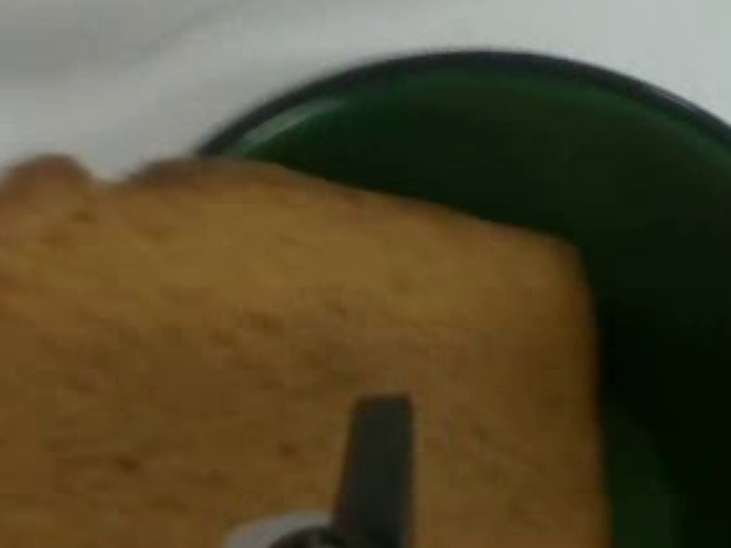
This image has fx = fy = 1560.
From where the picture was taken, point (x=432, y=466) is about 28.1 centimeters away.
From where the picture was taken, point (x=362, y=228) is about 28.2 centimeters away.
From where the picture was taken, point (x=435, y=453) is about 28.2 centimeters away.
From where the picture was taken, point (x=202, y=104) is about 35.4 centimeters away.
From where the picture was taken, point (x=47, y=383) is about 25.9 centimeters away.
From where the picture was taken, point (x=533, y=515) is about 28.9 centimeters away.
